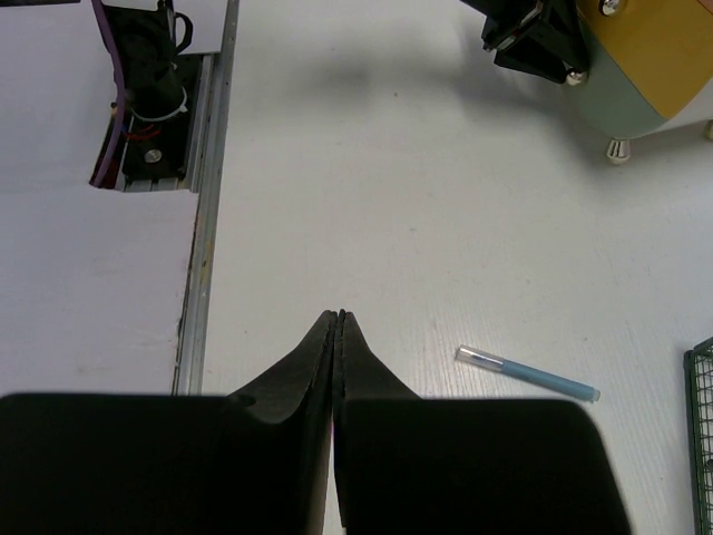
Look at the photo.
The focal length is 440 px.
Looking at this photo, is pixel (420, 428) or pixel (192, 112) farther from where the picture was taken?
Pixel (192, 112).
Depth reading at pixel (592, 386)? Report lengths in cm.
~36.8 cm.
Say how far pixel (592, 386) is from pixel (87, 240). Report lengths in cm.
~50.5 cm.
Less than 60 cm between the lens and pixel (672, 426)?
Yep.
I want to know how far pixel (602, 351) is from the camera. Report lengths in cm.
~38.1 cm.
i need the depth for pixel (569, 115)
Report lengths in cm.
~51.3 cm.
